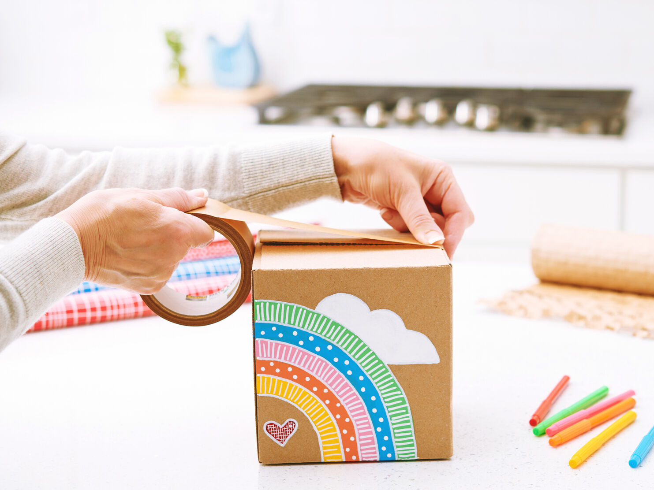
<question>I'm about to grab the roll of brown packing tape at (245, 249). How wide is it?</question>
<answer>0.1 m.</answer>
<question>Not the length, the width: how wide is the cardboard box at (350, 349)?</question>
<answer>0.2 m.</answer>
<question>Please estimate the real-world length of the roll of brown packing tape at (245, 249), taking its longest visible dimension.</question>
<answer>0.3 m.</answer>
<question>Which object has the greater depth, the red checkered wrapping paper at (117, 303) or the roll of brown packing tape at (245, 249)?</question>
<answer>The red checkered wrapping paper.</answer>
